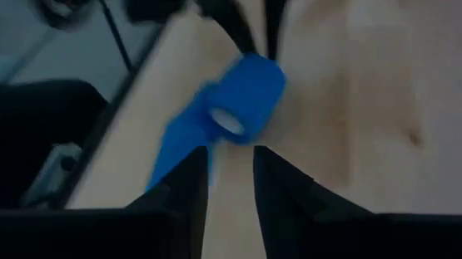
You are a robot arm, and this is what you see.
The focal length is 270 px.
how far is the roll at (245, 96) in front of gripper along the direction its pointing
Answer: approx. 3.3 in
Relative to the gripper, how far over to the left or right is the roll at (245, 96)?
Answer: right: 0.8 in
